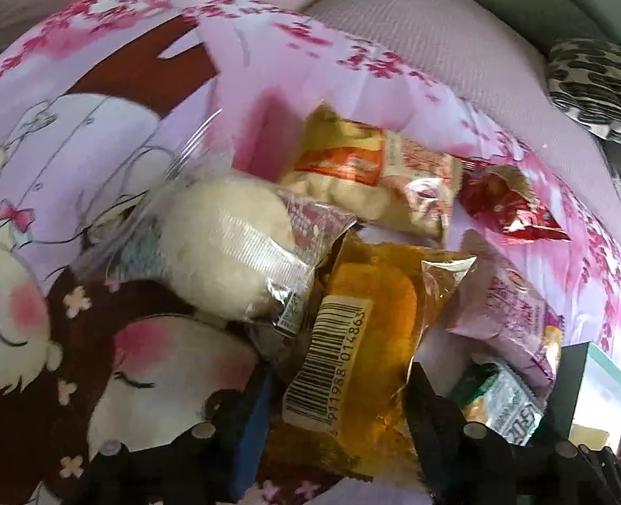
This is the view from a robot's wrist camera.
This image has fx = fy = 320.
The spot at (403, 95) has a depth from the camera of 8.8 inches.
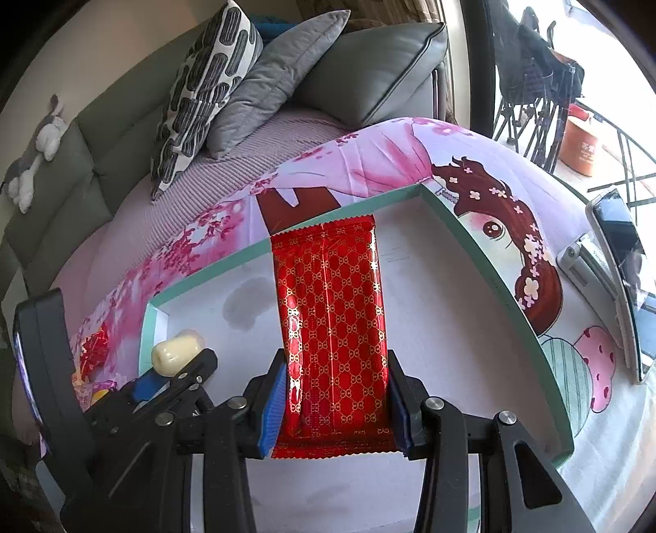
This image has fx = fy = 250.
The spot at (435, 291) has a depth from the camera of 6.9 inches.
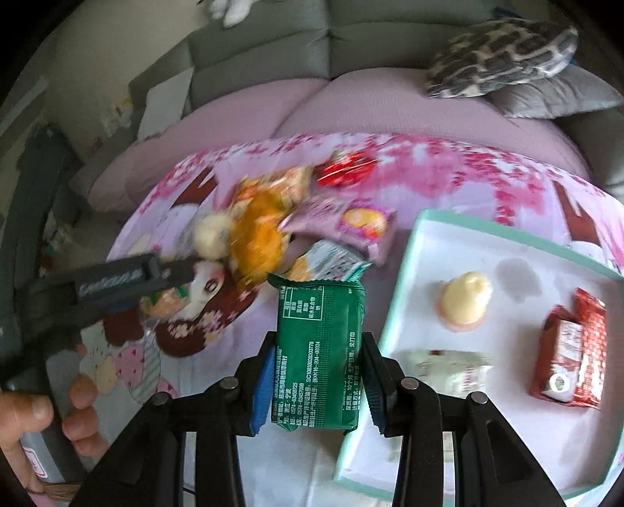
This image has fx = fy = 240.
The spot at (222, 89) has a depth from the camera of 31.7 inches.
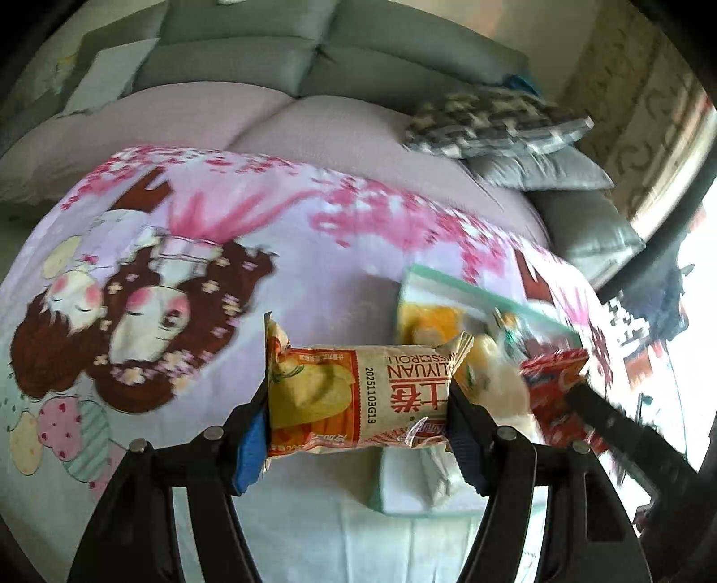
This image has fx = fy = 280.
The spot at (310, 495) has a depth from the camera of 6.5 inches.
